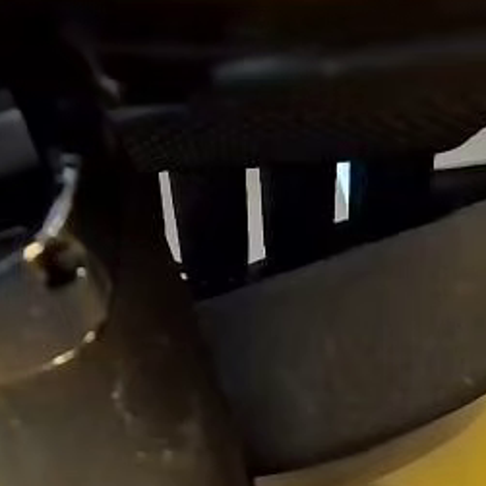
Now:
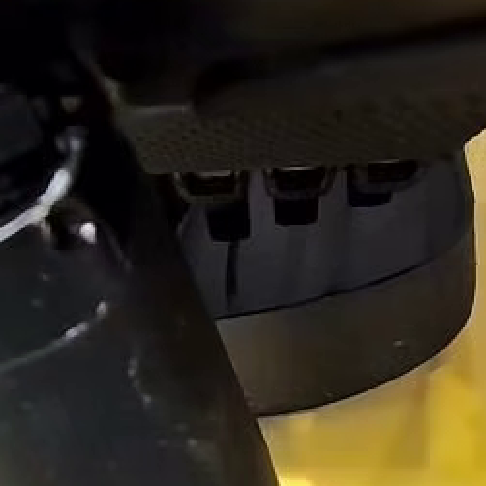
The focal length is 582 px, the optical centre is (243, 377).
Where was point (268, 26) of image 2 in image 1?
on the gripper
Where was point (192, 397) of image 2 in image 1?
on the gripper
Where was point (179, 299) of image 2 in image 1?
on the gripper
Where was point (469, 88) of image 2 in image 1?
on the gripper
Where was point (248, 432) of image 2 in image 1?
on the gripper
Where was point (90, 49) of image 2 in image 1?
on the gripper
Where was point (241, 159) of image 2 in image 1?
on the gripper
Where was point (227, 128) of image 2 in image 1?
on the gripper
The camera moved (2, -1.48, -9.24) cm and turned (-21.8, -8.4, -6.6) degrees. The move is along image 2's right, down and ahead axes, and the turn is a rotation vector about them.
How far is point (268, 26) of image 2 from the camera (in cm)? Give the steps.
Same point in image 1: it moves with the camera, so can't triangulate
Depth ≈ 4.9 cm
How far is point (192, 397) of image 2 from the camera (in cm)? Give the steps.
Same point in image 1: it moves with the camera, so can't triangulate
Depth ≈ 6.3 cm
